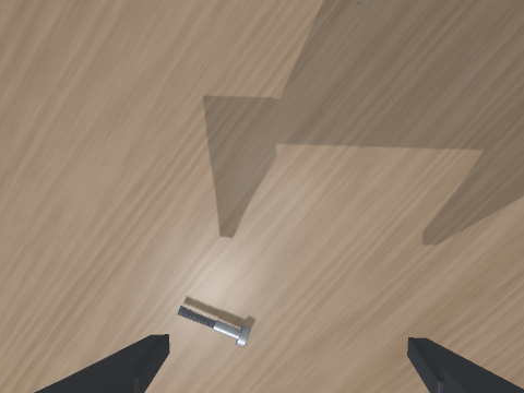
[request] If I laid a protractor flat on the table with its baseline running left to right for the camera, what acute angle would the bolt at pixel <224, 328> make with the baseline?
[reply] 23°
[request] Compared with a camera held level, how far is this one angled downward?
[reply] 74°
